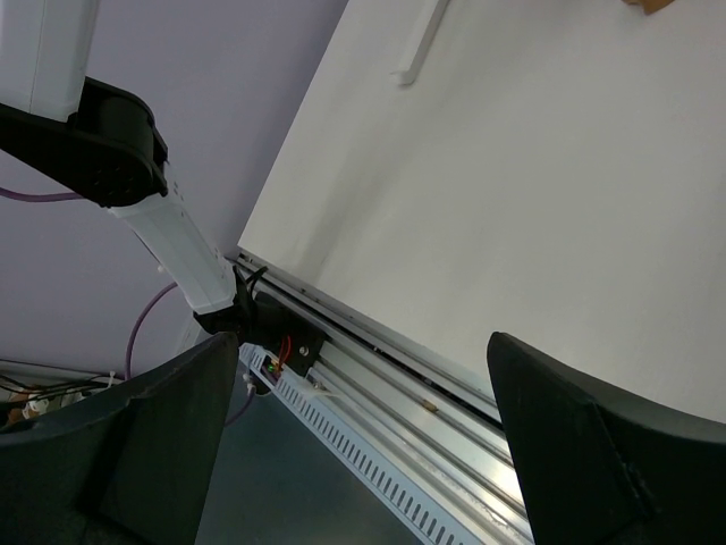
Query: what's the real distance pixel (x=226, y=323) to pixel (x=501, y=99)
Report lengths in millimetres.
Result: about 447mm
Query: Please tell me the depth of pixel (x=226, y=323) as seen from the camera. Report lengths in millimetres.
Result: about 585mm
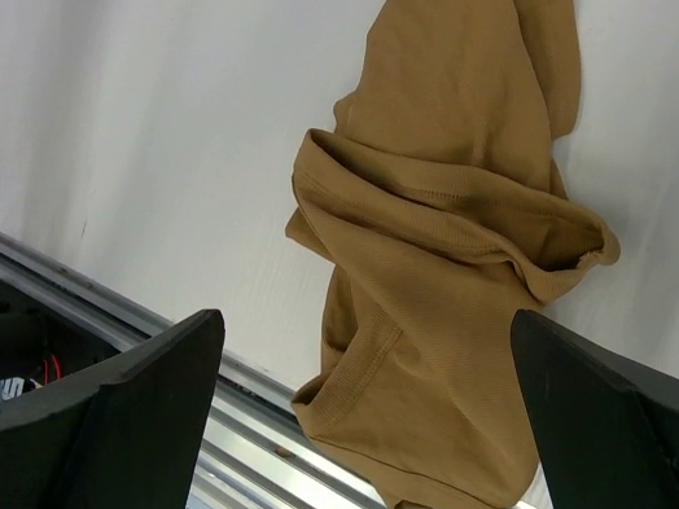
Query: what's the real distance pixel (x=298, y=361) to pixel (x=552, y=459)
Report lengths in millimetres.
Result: about 284mm
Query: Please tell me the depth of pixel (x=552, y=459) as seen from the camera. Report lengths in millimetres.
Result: about 116mm
